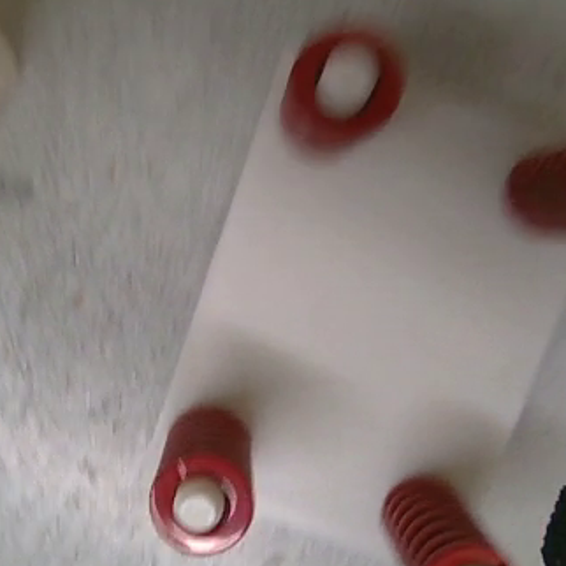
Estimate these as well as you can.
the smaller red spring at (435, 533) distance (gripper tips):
12.5cm
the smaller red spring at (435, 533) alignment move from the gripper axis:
right 5.9cm, then down 7.9cm
